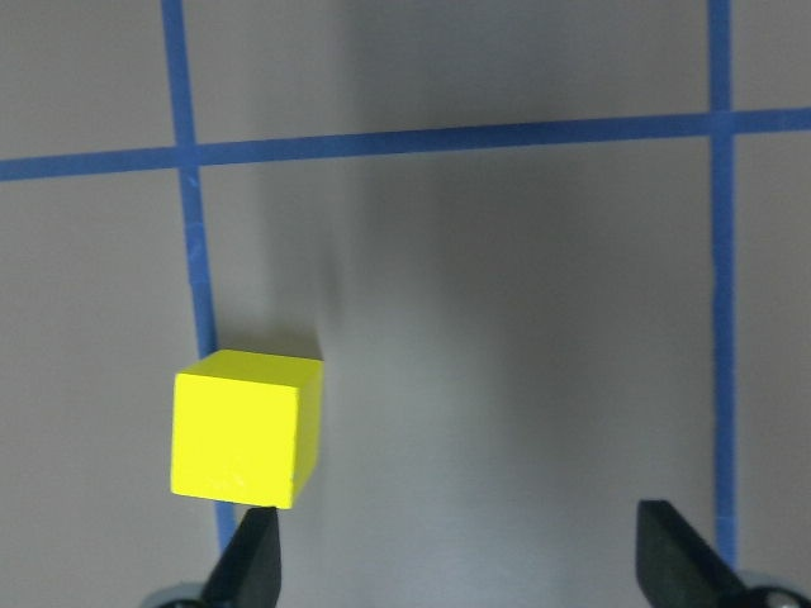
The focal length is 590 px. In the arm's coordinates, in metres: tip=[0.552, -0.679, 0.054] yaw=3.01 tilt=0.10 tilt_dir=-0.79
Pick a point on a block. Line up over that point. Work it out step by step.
Block: at (246, 405)
Spot straight below the gripper: (455, 441)
Error right in the image ~ -0.079 m
Error up in the image ~ 0.018 m
Image right, in the arm's axes = (cos(yaw), sin(yaw)) = (cos(3.01), sin(3.01)) = (-0.991, 0.131)
Image up, in the arm's axes = (-sin(yaw), cos(yaw)) = (-0.131, -0.991)
Move = error right * image right + error up * image up = -0.079 * (-0.991, 0.131) + 0.018 * (-0.131, -0.991) = (0.076, -0.028) m
Goal = tip + move = (0.552, -0.679) + (0.076, -0.028) = (0.628, -0.707) m
Length of the move = sqrt(0.076**2 + (-0.028)**2) = 0.081 m
Lined up before the move (within 0.02 m)? 0.081 >= 0.02, so no
